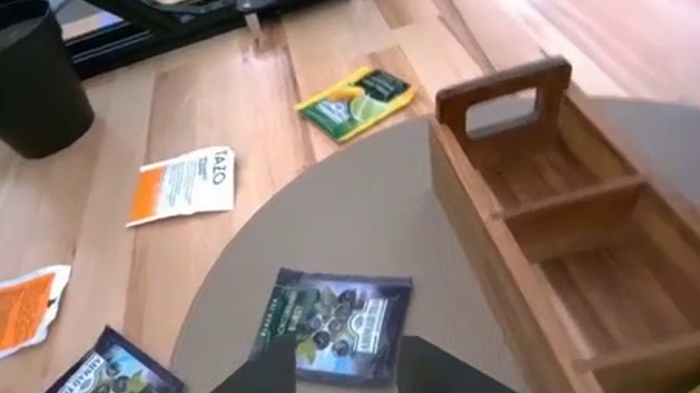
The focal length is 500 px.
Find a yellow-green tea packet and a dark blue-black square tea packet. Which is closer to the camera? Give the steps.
Yellow-green tea packet: at (372, 93), depth ~ 38.0 cm
Dark blue-black square tea packet: at (341, 312), depth ~ 26.3 cm
Comparison: 26.3 < 38.0
Answer: dark blue-black square tea packet
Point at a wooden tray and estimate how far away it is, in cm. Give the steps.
Pixel: (632, 301)
Opposite edges: (436, 103), (694, 383)
Size in pixels = sqrt((694 - 436)**2 + (383 - 103)**2) = 381 px
Physical size ~ 16.9 cm
Depth = focal length * physical size / size in pixels = 500 * 16.9 / 381 = 22.2 cm
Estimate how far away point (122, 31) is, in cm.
54.0
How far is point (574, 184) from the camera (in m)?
0.273
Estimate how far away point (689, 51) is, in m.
0.330
